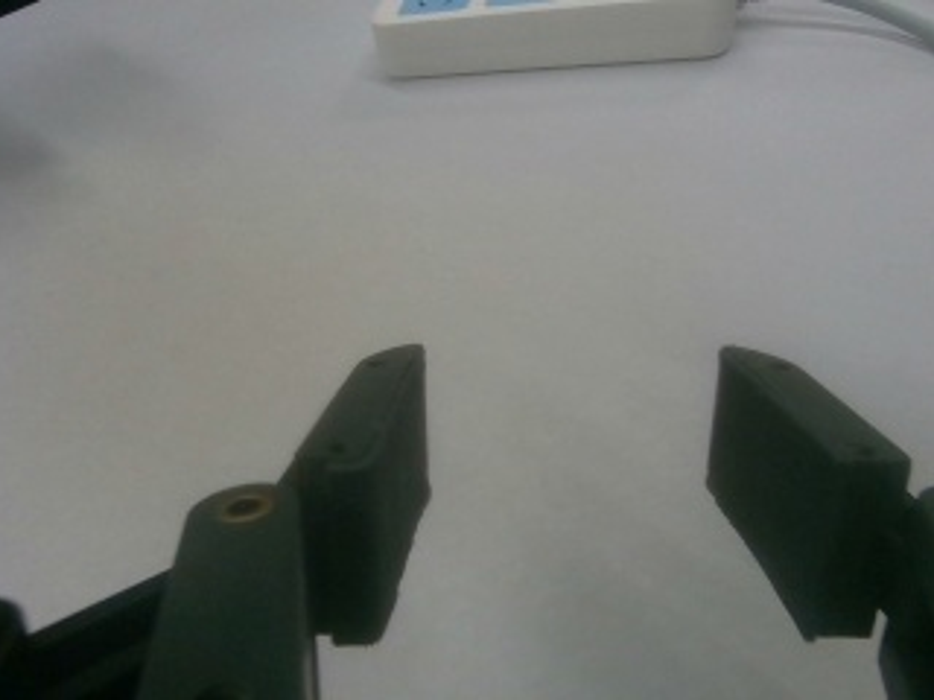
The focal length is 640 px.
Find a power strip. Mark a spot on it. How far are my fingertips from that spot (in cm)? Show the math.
Where the fingertips would meet: pixel (562, 398), depth: about 11.2 cm
Power strip: pixel (442, 36), depth: about 29.1 cm
Ahead = object depth - fingertip depth = 29.1 - 11.2 = 17.9 cm
Right of the fingertips: about -4.1 cm
Down from the fingertips: about -15.4 cm
Total distance = sqrt(ahead^2 + right^2 + down^2) = sqrt(17.9^2 + (-4.1)^2 + (-15.4)^2) = 24.0 cm
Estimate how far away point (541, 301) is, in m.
0.209
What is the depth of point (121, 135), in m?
0.317
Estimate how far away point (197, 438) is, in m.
0.194
